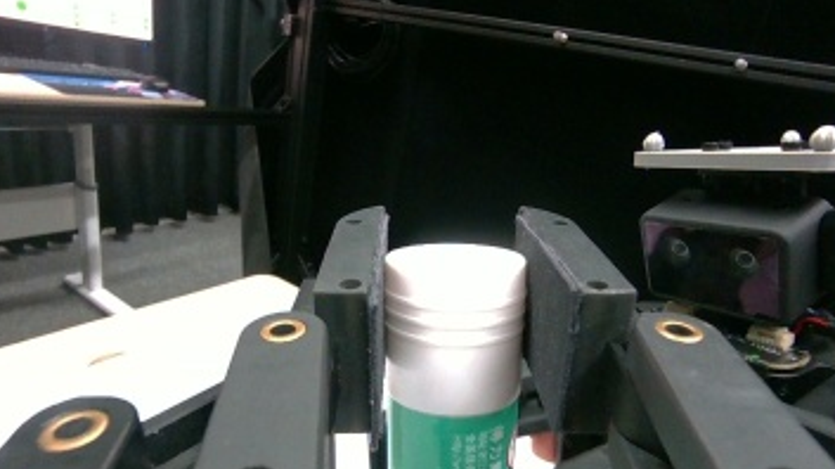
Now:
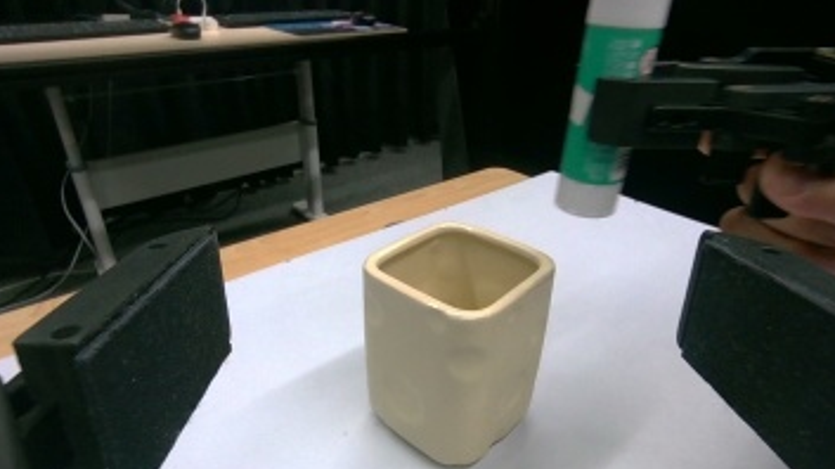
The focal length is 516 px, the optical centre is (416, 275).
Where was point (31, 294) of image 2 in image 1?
out of view
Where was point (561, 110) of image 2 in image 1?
[363, 200]
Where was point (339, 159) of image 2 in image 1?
[133, 226]
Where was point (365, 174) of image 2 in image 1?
[164, 243]
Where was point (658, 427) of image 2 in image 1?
out of view
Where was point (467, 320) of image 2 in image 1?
out of view
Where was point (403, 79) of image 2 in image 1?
[214, 146]
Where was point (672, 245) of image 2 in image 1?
hidden
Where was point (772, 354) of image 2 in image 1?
on the gripper
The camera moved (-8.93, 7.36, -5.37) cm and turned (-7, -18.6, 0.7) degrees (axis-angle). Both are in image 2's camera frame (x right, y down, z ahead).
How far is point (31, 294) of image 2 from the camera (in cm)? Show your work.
Match in image 1: out of view, so can't triangulate
Estimated depth ≈ 162.8 cm
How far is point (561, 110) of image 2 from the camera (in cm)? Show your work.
Match in image 1: (363, 200)
Lens distortion: small
Without the rotation = (363, 200) rotated by (7, 18.6, -0.7) degrees = (532, 131)
Disparity in x = 532 − 561 = -29 px
Pixels from centre = 532 − 416 = 116 px
Depth = (focal length × move right − pixels from centre × move ahead) / disparity = (516 × (-8.93) − 116 × (-5.37)) / (-29) = (-4607.88 − (-622.92)) / (-29) = -3984.96 / (-29) = 137.4 cm
